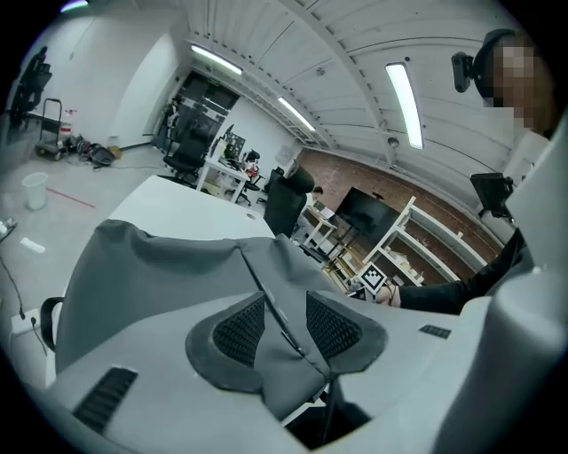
Does the camera see point column 350, row 230 at a greater distance than point column 216, row 263?
1. Yes 2. No
1. Yes
Okay, how far behind point column 367, row 229 does point column 335, row 127 sit?
1. 49 centimetres 2. 82 centimetres 3. 138 centimetres 4. 29 centimetres
1. 49 centimetres
How much distance separates the camera from point column 248, row 144?
1. 201 centimetres 2. 412 centimetres 3. 847 centimetres
2. 412 centimetres
